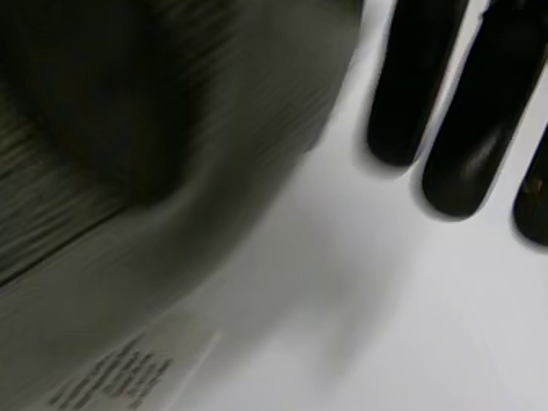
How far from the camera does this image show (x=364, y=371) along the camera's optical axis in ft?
0.642

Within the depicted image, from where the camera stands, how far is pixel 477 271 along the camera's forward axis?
0.876ft

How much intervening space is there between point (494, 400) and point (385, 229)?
0.076 metres

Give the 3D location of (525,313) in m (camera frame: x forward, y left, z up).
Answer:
(0.276, -0.113, -0.049)

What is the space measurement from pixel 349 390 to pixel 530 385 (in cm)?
10.5

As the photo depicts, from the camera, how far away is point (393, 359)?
20.7 cm

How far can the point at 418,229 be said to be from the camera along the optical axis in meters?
0.255

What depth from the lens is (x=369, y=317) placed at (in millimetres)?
210

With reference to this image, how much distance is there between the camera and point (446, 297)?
243mm

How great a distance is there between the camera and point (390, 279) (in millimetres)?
227

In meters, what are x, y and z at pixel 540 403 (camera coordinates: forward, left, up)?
(0.249, -0.109, -0.081)

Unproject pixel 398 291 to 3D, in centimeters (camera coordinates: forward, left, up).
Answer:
(22.6, -4.5, -3.1)

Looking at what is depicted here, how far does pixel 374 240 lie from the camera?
0.233 metres

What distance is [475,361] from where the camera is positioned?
23.4cm
